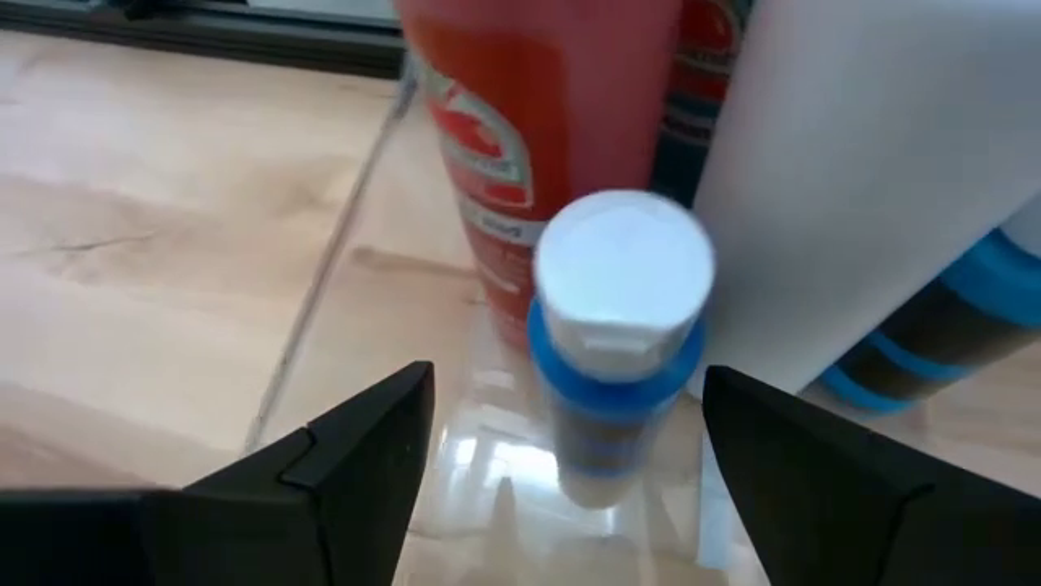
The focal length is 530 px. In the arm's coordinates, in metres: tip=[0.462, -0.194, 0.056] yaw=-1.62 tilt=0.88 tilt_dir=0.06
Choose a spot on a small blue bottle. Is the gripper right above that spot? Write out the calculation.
Small blue bottle: at (620, 332)
Going straight down, the gripper lands at: (572, 385)
Offset right in the image ≈ 0.008 m
Offset up in the image ≈ -0.005 m, after correcting for the viewing angle (in raw pixels, the point is above the landing spot)
Image right, in the arm's axes = (cos(yaw), sin(yaw)) = (cos(-1.62), sin(-1.62)) = (-0.049, -0.999)
Image up, in the arm's axes = (-sin(yaw), cos(yaw)) = (0.999, -0.049)
Move = offset right * image right + offset up * image up = 0.008 * (-0.049, -0.999) + (-0.005) * (0.999, -0.049) = (-0.005, -0.008) m
Goal = tip + move = (0.462, -0.194) + (-0.005, -0.008) = (0.457, -0.202) m
Length of the move = sqrt((-0.005)^2 + (-0.008)^2) = 0.009 m
Lined up (within 0.02 m)? 0.009 < 0.02, so yes
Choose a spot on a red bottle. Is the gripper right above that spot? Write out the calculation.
Red bottle: at (544, 113)
Going straight down, the gripper lands at: (572, 385)
Offset right in the image ≈ 0.000 m
Offset up in the image ≈ 0.030 m
Image right, in the arm's axes = (cos(yaw), sin(yaw)) = (cos(-1.62), sin(-1.62)) = (-0.049, -0.999)
Image up, in the arm's axes = (-sin(yaw), cos(yaw)) = (0.999, -0.049)
Move = offset right * image right + offset up * image up = 0.000 * (-0.049, -0.999) + 0.030 * (0.999, -0.049) = (0.030, -0.001) m
Goal = tip + move = (0.462, -0.194) + (0.030, -0.001) = (0.492, -0.195) m
Length of the move = sqrt(0.030^2 + (-0.001)^2) = 0.030 m
Lined up (within 0.02 m)? 0.030 >= 0.02, so no
